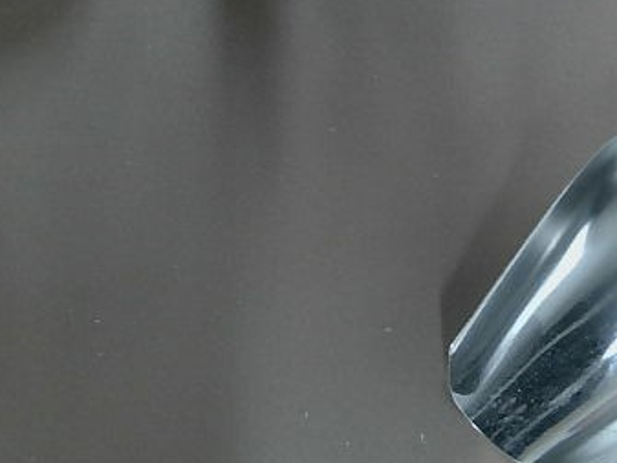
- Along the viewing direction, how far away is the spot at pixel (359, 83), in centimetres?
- 32.1 cm
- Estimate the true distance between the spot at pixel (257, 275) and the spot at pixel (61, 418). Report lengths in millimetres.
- 87 mm
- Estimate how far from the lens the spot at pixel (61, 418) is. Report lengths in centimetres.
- 31.7 cm
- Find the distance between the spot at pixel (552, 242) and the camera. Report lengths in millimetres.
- 290 mm
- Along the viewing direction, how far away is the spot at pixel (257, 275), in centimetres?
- 31.8 cm
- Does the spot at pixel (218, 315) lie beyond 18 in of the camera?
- no
